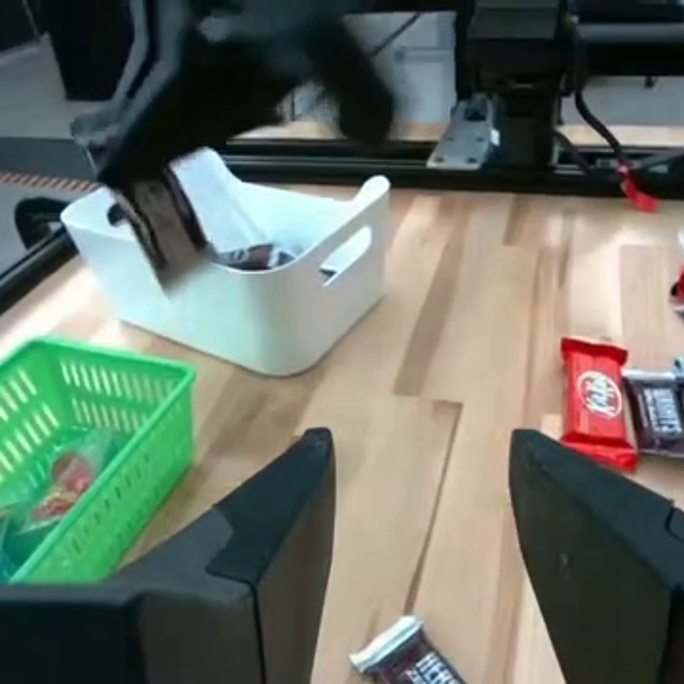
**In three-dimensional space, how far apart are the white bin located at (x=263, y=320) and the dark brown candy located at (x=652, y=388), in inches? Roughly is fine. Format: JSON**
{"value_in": 9}

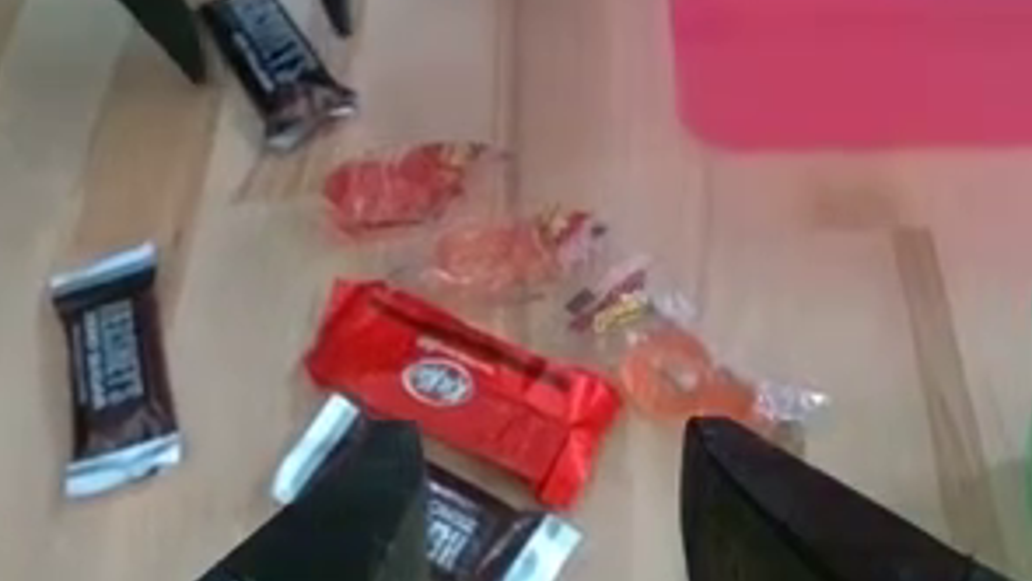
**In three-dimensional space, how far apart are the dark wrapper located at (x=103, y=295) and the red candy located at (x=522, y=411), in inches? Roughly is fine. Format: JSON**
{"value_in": 5}

